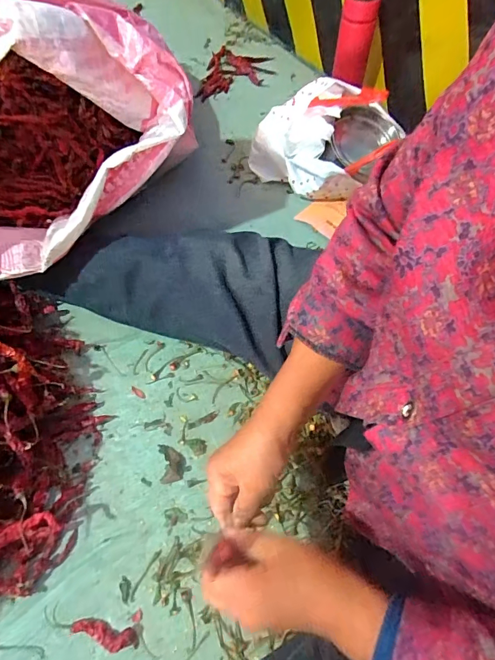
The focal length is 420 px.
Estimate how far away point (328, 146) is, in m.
0.674
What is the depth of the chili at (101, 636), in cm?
43.9
